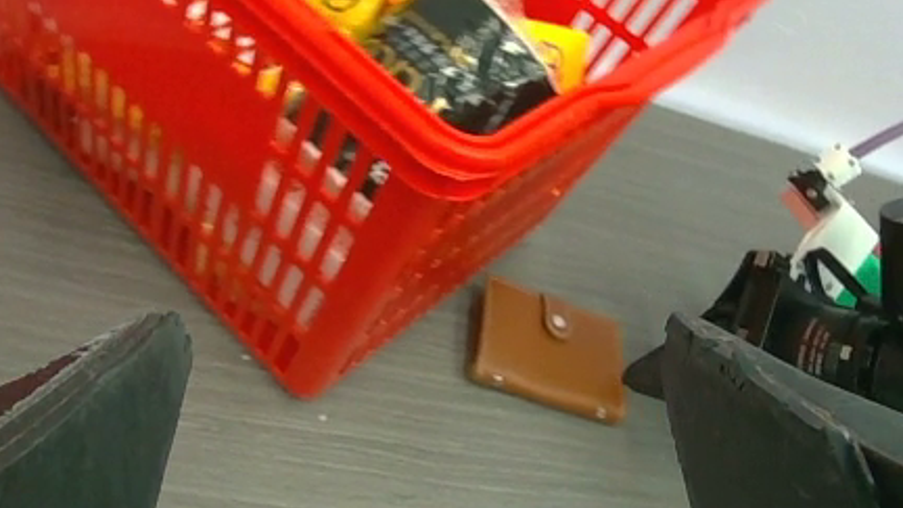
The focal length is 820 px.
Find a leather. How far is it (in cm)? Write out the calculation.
Pixel: (552, 352)
Opposite edges: (475, 327), (621, 372)
Span in the image = √((621 − 475)² + (372 − 327)²) = 153 px
Actual span ≈ 10.3 cm
Distance from the camera = focal length × actual span / span in the image = 820 × 10.3 / 153 = 55.2 cm
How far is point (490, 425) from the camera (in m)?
0.493
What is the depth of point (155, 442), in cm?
13.2
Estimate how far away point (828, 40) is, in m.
0.812
